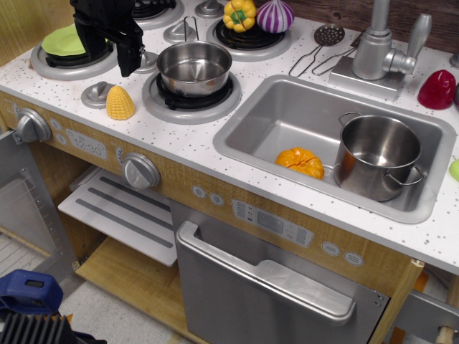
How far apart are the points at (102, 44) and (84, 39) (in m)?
0.03
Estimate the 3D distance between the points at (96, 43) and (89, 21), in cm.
3.1
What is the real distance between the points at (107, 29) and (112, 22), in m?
0.03
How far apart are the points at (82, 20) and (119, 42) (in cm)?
5.2
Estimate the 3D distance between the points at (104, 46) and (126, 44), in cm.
8.1
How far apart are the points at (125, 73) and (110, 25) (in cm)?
6.0
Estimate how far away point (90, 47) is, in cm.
53.1
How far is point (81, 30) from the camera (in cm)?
51.0
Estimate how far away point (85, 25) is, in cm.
50.7
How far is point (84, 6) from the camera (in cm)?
49.8
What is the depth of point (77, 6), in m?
0.50
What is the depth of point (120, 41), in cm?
49.6
